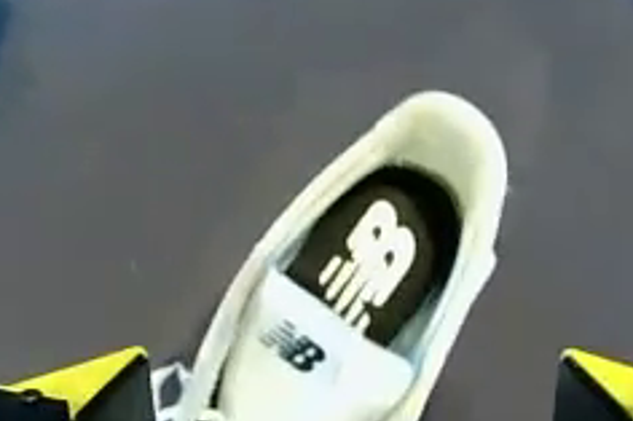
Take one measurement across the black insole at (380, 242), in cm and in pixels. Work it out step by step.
Real size ≈ 5.0 cm
Edge pixels: (332, 206), (442, 288)
Size in pixels = √((442 - 332)² + (288 - 206)²) = 137 px
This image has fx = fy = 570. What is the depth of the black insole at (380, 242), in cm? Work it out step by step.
Distance = focal length · real size / size in pixels = 570 · 5.0 / 137 = 20.8 cm
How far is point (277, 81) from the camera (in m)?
0.321
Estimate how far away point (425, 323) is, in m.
0.190
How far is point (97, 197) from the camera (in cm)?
28.7
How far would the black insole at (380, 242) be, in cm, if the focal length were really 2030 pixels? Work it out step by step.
Distance = focal length · real size / size in pixels = 2030 · 5.0 / 137 = 74.1 cm
